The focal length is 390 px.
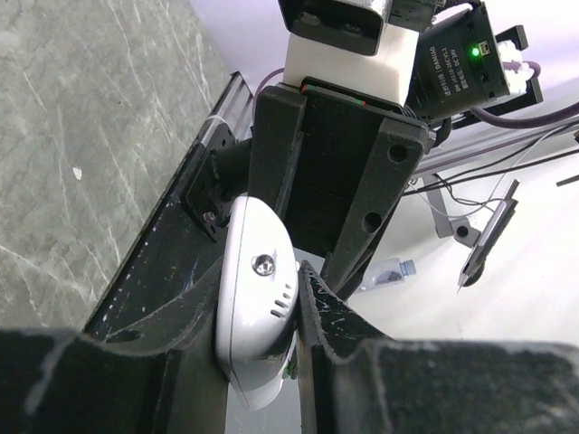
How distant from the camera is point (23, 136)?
266mm

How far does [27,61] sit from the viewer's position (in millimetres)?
288

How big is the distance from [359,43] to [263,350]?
0.396 feet

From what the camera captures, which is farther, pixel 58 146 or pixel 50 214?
pixel 58 146

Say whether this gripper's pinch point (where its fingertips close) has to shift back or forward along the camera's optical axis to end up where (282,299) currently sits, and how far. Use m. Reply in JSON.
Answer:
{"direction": "back", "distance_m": 0.051}

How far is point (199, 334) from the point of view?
0.079m

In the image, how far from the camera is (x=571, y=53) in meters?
0.676

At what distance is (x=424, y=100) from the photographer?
233 mm

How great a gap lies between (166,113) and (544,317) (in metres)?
0.888

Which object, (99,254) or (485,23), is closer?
(485,23)

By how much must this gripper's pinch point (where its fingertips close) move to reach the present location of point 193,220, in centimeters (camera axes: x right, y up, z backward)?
(-9.8, 1.5, -27.7)

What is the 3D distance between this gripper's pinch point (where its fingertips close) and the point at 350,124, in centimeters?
7.1

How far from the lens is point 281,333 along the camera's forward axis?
0.097 m

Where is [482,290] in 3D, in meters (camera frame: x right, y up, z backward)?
(0.432, -0.165, -0.872)

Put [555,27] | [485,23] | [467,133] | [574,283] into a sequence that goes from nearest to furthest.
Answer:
[485,23]
[555,27]
[467,133]
[574,283]

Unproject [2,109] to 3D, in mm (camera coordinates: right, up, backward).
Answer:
(-192, 72, -257)

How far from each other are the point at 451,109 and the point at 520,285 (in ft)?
2.552

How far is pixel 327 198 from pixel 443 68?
107 millimetres

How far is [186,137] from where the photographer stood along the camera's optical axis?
0.473 meters

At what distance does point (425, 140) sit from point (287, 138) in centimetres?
5.8

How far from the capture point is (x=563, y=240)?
820 millimetres

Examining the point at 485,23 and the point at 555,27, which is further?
the point at 555,27

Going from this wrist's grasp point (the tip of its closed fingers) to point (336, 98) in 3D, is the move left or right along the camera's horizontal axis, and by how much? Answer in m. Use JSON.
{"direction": "right", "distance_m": 0.028}

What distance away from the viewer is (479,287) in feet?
2.859

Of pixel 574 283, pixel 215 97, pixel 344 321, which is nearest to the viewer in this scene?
pixel 344 321

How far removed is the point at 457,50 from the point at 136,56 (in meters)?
0.344

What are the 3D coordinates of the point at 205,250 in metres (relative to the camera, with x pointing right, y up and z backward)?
(-0.093, -0.037, -0.432)
